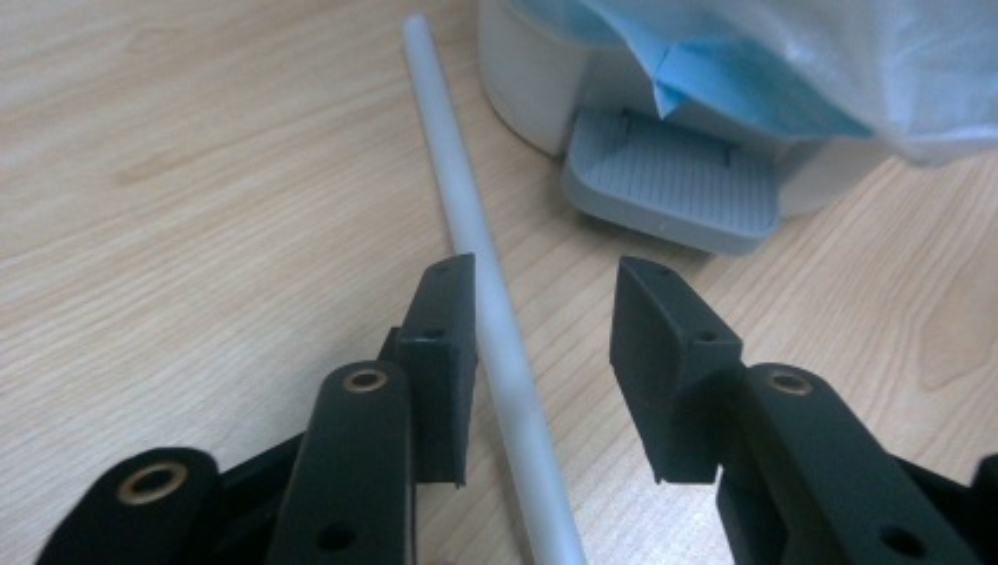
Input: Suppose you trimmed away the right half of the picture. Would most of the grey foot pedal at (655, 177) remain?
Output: no
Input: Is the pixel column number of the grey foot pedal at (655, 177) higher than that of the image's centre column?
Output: yes
